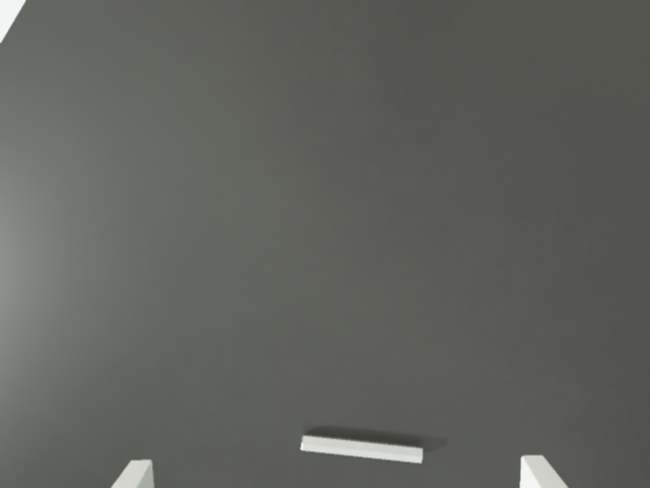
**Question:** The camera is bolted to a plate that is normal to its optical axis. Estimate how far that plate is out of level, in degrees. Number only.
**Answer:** 26

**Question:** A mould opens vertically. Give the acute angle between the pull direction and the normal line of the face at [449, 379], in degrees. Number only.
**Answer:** 0

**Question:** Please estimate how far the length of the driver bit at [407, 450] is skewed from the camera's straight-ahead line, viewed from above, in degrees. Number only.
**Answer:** 88

